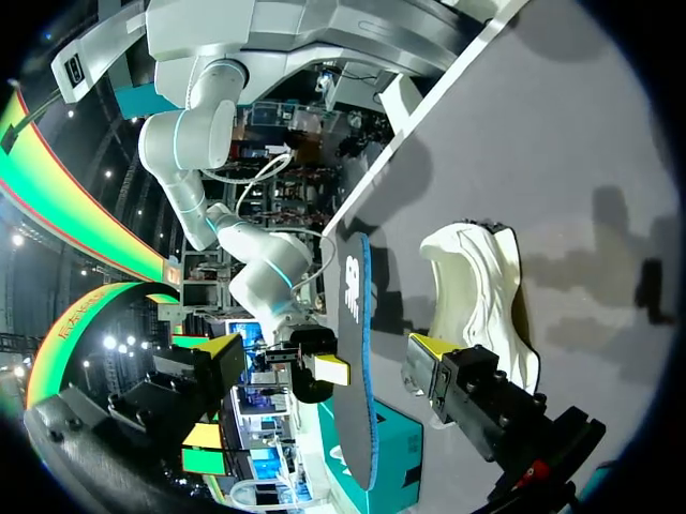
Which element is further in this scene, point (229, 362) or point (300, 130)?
point (300, 130)

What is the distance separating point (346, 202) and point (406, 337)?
19.62 inches

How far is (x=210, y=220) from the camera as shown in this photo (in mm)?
604

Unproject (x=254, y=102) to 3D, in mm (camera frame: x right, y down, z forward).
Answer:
(-224, -434, 509)

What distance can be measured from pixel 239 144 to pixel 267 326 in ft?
14.219

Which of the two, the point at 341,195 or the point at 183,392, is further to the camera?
the point at 341,195

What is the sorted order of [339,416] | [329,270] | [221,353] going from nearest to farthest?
[221,353]
[339,416]
[329,270]

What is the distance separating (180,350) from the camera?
0.068 m

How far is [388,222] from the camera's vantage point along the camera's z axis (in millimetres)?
520

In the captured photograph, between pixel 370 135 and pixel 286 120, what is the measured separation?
0.803 meters

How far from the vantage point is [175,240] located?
5.833 meters

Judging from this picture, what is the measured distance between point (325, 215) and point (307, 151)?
1.257 meters

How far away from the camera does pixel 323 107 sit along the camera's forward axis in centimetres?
173.9

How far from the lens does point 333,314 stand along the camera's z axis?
89.3 centimetres

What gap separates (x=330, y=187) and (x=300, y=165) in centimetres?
52.8

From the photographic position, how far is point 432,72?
1.660 ft

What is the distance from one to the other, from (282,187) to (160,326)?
19.189 ft

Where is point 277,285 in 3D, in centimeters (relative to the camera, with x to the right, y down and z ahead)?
(-10.7, 5.7, 42.0)

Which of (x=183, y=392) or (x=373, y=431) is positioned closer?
(x=183, y=392)

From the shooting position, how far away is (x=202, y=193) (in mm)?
492

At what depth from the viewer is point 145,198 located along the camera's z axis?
15.216 ft

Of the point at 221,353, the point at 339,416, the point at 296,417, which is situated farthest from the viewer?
the point at 296,417

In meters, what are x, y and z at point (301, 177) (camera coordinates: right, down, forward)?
(-0.400, -0.977, 2.715)
